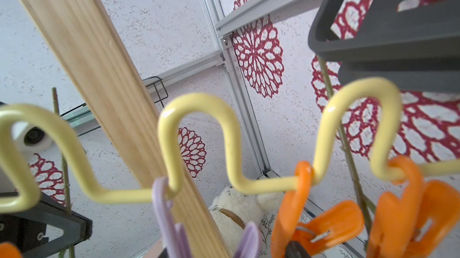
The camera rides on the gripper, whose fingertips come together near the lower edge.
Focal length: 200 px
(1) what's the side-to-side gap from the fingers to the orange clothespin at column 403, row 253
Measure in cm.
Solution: Right: 7.6 centimeters
